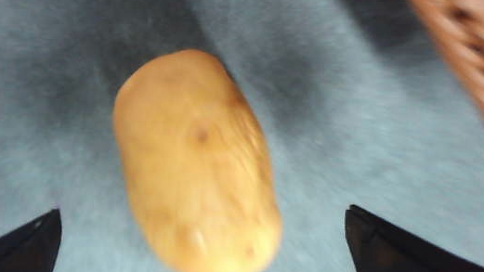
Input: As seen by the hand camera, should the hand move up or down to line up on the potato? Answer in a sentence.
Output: In image space, the end effector points at the potato after moving up.
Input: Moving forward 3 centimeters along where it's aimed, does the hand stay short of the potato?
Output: No
